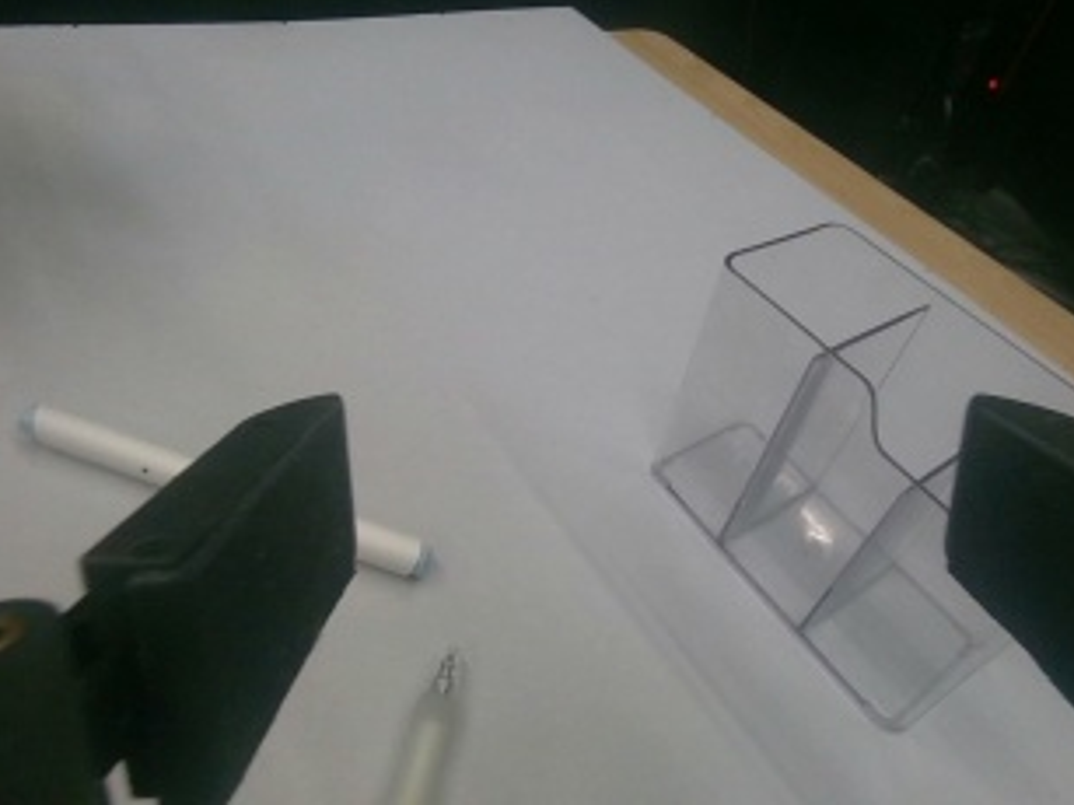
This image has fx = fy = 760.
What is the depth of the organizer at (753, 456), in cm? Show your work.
True size ~ 11.6 cm
Edges: (740, 572), (992, 329)
Size in pixels = sqrt((992 - 740)**2 + (572 - 329)**2) = 350 px
Distance = focal length * true size / size in pixels = 760 * 11.6 / 350 = 25.2 cm
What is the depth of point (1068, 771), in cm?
24.4
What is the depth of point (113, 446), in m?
0.254
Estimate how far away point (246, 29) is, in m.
0.525
